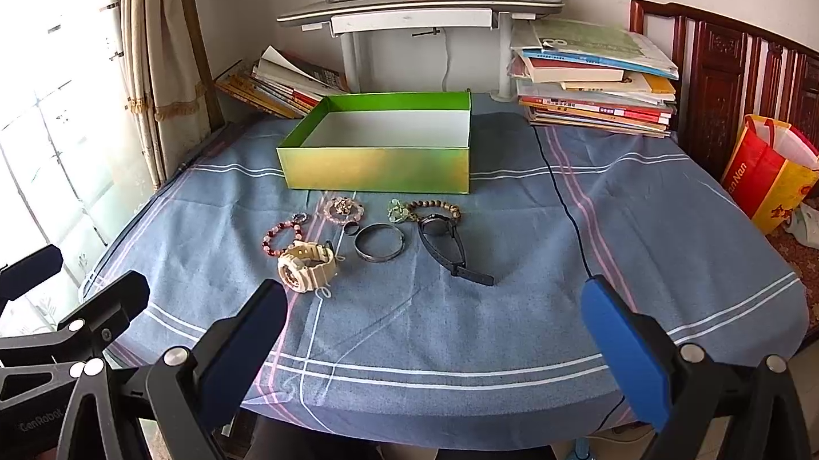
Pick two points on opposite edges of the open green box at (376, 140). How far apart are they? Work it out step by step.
Physical span ≈ 29.8 cm
Edges: (284, 139), (469, 143)
Apparent span = √((469 - 284)² + (143 - 139)²) = 185 px
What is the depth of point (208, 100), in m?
0.636
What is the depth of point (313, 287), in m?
0.338
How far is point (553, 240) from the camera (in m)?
0.398
